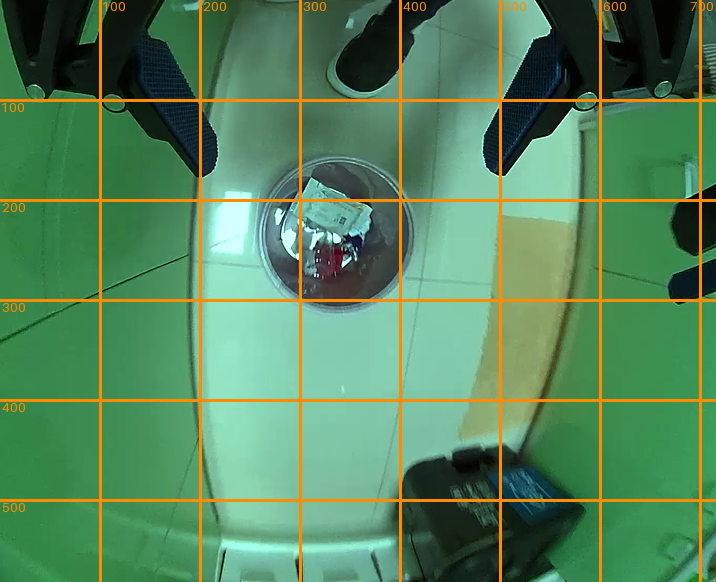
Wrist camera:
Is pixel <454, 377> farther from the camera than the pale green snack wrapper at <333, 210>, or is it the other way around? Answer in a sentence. Of pixel <454, 377> and the pale green snack wrapper at <333, 210>, the one farther from the camera is pixel <454, 377>.
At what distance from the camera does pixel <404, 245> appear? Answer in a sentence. In camera coordinates, pixel <404, 245> has a depth of 44.6 centimetres.
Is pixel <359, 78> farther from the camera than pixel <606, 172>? No.
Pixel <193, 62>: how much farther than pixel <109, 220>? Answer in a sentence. With pixel <109, 220> set to zero depth, pixel <193, 62> sits at 11.7 centimetres.
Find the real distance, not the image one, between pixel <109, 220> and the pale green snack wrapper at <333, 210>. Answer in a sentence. Going straight from pixel <109, 220> to the pale green snack wrapper at <333, 210> covers 37.3 centimetres.
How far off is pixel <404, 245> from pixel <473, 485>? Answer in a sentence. A straight line from pixel <473, 485> to pixel <404, 245> would be 65.9 centimetres long.
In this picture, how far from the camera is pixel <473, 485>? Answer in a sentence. Pixel <473, 485> appears at a camera distance of 68.4 centimetres.
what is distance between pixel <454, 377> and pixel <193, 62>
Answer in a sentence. A string stretched from pixel <454, 377> to pixel <193, 62> would measure 83.3 centimetres.
